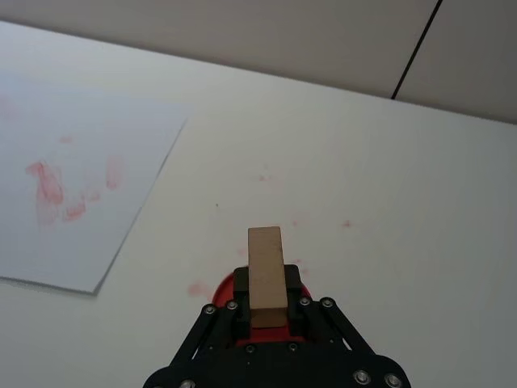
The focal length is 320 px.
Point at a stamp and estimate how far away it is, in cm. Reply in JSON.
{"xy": [266, 271], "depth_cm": 15.7}
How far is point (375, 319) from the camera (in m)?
0.227
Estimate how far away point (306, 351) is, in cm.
10.8
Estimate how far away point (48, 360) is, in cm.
18.4
